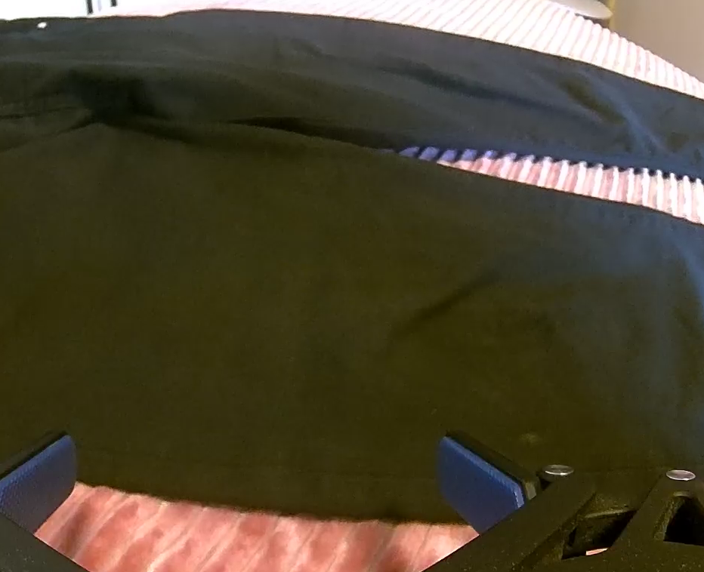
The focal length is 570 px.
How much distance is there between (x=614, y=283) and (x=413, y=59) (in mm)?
320

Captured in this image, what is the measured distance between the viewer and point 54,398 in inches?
10.22

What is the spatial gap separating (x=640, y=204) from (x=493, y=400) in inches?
10.92

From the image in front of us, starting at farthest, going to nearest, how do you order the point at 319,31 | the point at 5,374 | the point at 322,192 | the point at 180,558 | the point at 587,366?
1. the point at 319,31
2. the point at 322,192
3. the point at 587,366
4. the point at 5,374
5. the point at 180,558

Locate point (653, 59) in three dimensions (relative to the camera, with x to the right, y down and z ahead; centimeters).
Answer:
(48.8, -35.4, 75.3)

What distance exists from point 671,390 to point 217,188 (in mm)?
332

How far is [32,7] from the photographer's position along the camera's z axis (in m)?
1.198

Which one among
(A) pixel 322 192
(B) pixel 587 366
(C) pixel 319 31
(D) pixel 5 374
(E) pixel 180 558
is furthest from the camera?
(C) pixel 319 31

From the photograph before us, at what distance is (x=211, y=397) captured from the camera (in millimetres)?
275

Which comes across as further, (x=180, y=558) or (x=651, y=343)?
(x=651, y=343)

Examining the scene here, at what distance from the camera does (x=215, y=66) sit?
447mm

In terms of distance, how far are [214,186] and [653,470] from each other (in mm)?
335

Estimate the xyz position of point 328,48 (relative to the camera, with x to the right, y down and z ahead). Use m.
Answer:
(-0.018, -0.249, 0.561)

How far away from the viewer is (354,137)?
0.449 meters

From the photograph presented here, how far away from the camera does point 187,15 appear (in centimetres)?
60.8

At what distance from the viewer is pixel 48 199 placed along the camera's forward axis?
0.357 metres

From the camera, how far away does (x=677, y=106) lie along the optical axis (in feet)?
2.013

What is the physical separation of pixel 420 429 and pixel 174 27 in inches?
20.89

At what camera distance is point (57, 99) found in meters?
0.424

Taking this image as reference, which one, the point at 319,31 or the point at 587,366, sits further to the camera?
the point at 319,31

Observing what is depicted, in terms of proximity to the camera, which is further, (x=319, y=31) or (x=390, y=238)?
(x=319, y=31)

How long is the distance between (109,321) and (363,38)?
0.445m

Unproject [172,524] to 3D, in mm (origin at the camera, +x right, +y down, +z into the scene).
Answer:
(-77, 106, 227)
